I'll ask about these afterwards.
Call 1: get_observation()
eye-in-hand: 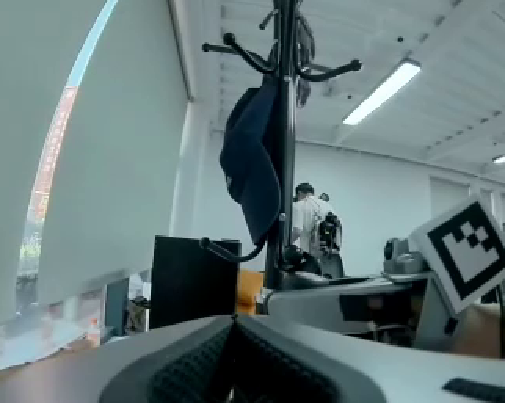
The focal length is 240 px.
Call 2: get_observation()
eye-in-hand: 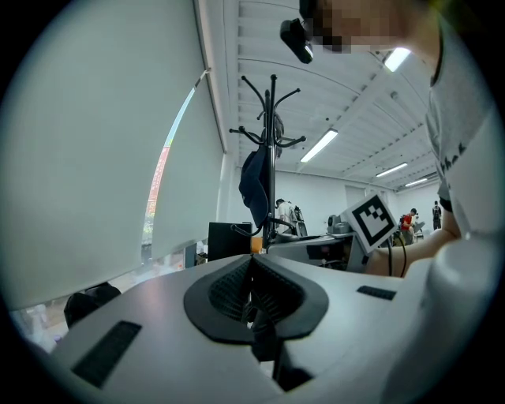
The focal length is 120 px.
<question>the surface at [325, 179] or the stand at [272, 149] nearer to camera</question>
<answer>the stand at [272, 149]</answer>
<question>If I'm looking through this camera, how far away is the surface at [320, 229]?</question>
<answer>131.5 inches</answer>
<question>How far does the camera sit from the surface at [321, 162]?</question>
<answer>128.9 inches</answer>
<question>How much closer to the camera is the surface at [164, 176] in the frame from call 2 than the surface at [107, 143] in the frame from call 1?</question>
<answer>8.2 inches</answer>
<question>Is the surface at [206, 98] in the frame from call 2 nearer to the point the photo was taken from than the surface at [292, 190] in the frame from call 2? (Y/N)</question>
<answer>Y</answer>
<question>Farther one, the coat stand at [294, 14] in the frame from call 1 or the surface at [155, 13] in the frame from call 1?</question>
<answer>the surface at [155, 13] in the frame from call 1</answer>
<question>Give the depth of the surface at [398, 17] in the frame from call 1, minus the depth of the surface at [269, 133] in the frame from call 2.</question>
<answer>44.0 inches</answer>
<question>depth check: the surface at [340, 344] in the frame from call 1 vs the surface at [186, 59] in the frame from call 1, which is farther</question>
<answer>the surface at [186, 59] in the frame from call 1</answer>
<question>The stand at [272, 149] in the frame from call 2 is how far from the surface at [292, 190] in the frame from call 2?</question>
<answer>132.8 inches</answer>
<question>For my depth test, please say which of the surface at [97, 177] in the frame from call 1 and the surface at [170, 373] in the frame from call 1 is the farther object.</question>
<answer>the surface at [97, 177] in the frame from call 1</answer>
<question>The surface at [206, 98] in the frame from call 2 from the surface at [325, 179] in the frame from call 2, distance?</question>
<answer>164.3 inches</answer>
